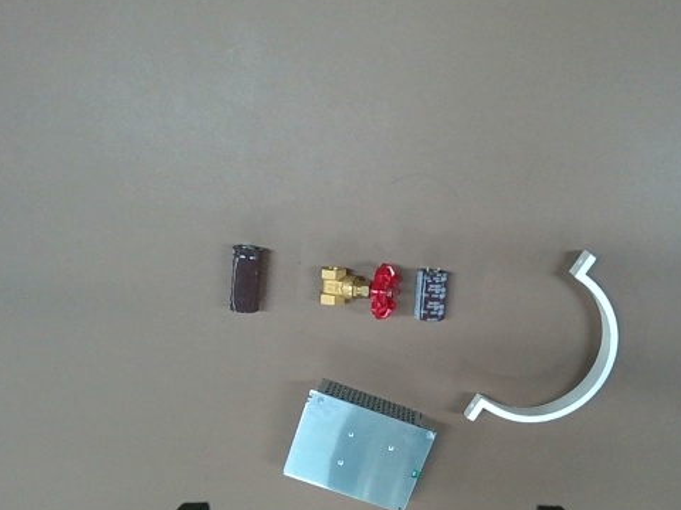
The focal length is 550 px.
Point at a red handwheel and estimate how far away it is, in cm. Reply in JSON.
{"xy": [385, 286], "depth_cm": 49.9}
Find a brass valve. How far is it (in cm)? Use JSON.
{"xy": [341, 286], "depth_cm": 51.7}
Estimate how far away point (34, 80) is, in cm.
49.7
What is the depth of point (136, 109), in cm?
50.2
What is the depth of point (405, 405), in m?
0.573
